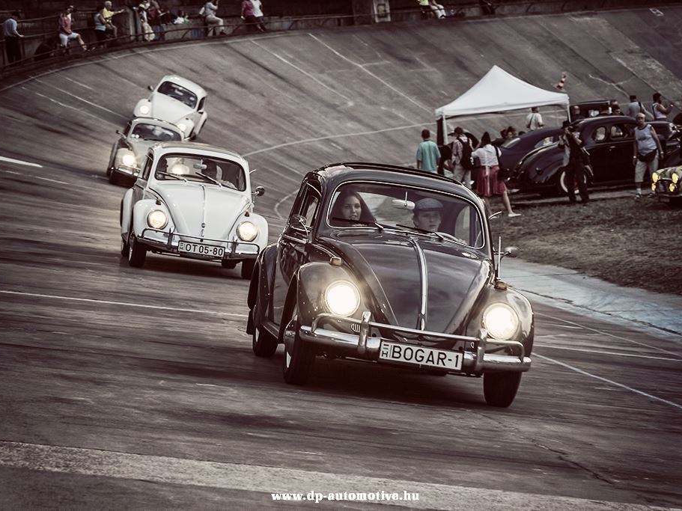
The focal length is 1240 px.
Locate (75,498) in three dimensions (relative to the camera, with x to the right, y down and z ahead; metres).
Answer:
(-1.18, 1.08, 5.51)

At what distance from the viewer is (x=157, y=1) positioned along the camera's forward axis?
57487 mm

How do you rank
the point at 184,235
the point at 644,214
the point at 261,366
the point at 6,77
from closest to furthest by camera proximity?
the point at 261,366 < the point at 184,235 < the point at 644,214 < the point at 6,77

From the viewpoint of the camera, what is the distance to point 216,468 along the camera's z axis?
631 centimetres

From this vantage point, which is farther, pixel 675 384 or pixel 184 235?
pixel 184 235

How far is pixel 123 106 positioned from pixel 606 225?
1921 cm

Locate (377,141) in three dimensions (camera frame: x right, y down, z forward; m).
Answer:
(1.30, -4.04, 43.96)

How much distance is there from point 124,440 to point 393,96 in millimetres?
42536

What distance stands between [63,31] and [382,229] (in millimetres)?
35918

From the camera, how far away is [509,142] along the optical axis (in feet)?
107

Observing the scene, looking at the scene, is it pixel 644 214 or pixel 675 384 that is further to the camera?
pixel 644 214

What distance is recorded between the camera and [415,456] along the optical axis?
7.17 meters

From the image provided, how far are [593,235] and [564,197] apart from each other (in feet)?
18.7

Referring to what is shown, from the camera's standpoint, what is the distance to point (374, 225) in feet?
33.8

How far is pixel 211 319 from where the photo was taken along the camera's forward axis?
13.0 metres

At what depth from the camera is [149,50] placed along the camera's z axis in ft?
150

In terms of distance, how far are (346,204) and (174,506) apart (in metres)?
5.17

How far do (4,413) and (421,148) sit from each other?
23765 millimetres

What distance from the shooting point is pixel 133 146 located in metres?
29.3

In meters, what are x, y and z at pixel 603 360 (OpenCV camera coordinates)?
(2.80, 1.12, 13.19)

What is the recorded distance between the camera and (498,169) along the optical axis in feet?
94.1

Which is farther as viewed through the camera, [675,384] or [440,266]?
[675,384]

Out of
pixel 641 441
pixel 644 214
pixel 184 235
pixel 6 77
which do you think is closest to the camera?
pixel 641 441
